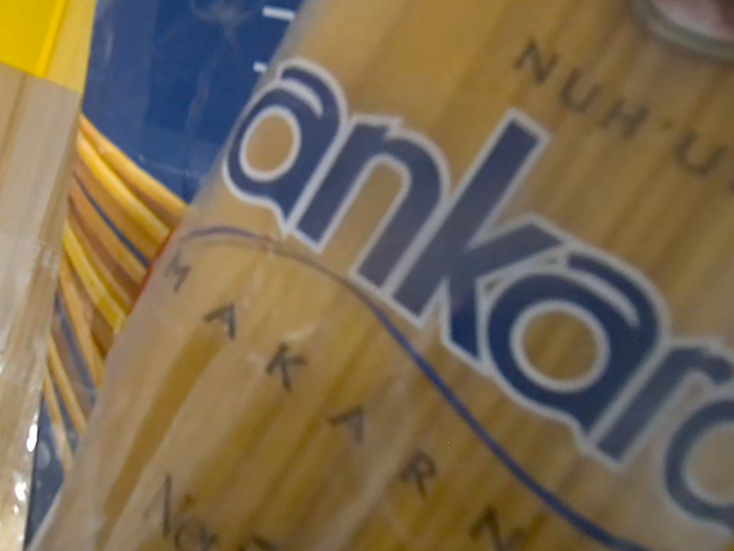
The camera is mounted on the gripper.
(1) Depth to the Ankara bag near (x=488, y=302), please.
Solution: approximately 66 mm
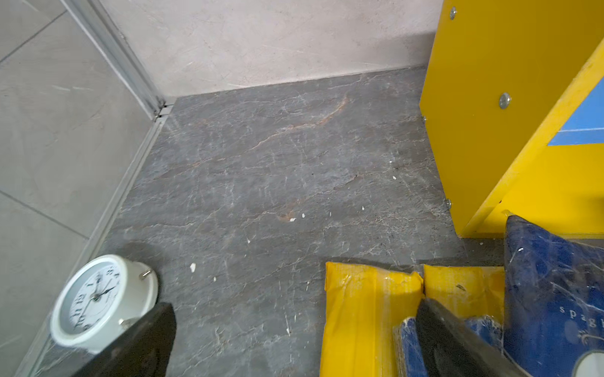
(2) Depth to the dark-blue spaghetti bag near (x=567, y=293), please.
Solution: approximately 164 mm
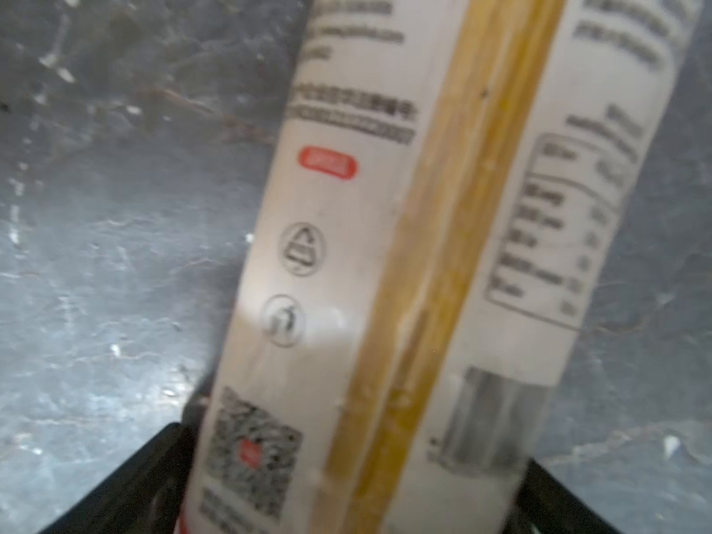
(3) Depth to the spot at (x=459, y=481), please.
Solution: approximately 64 mm
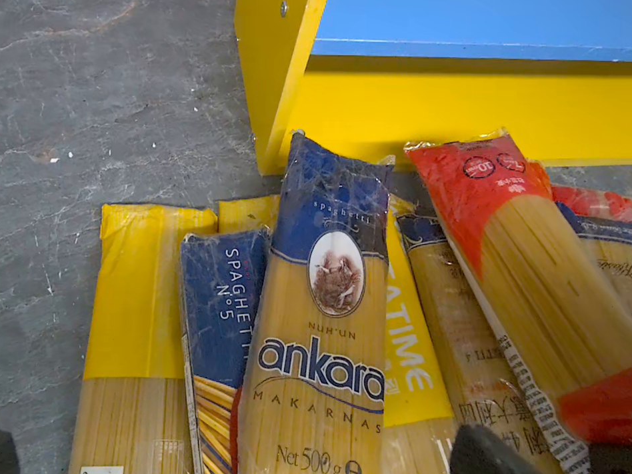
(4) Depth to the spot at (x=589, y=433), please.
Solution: approximately 285 mm
